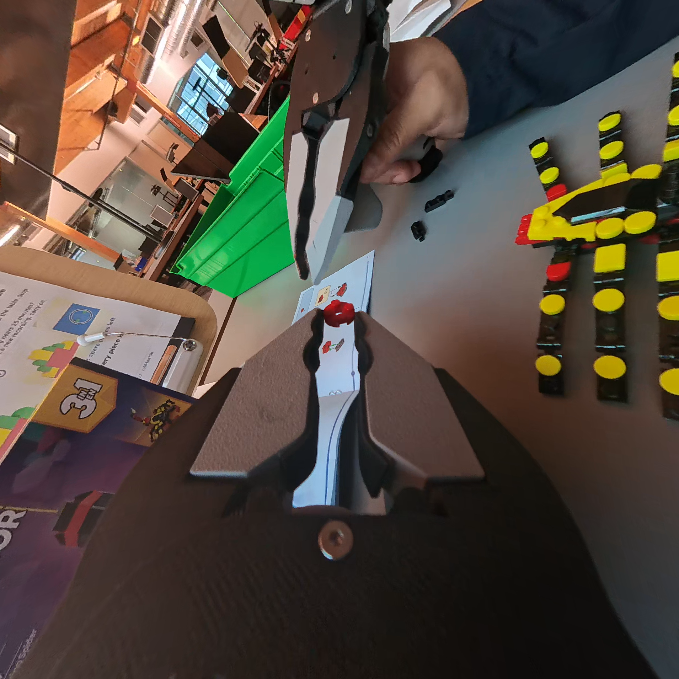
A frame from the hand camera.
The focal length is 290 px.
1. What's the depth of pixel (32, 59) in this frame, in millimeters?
3198
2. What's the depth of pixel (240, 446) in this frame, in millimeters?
70
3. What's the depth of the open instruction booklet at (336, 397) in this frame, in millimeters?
200
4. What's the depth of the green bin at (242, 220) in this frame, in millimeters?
315
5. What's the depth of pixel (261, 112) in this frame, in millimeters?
2925
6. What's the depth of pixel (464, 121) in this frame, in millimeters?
198
